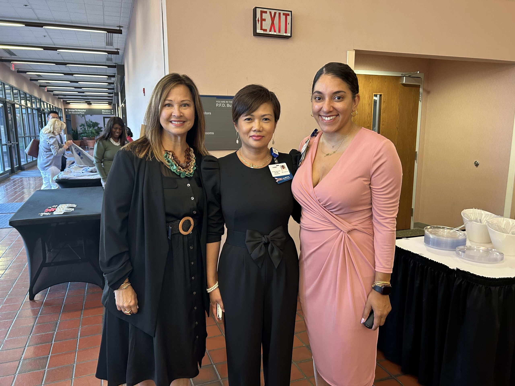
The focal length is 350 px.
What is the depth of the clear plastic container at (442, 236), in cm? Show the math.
Edges: (424, 235), (466, 240)
Actual size ~ 29.2 cm
Apparent size = sqrt((466 - 424)**2 + (240 - 235)**2) = 42 px
Distance from the camera = focal length * actual size / apparent size = 350 * 29.2 / 42 = 243.3 cm
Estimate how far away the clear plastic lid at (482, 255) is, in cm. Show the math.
Edges: (455, 251), (503, 257)
Actual size ~ 30.3 cm
Apparent size = sqrt((503 - 455)**2 + (257 - 251)**2) = 48 px
Distance from the camera = focal length * actual size / apparent size = 350 * 30.3 / 48 = 220.9 cm
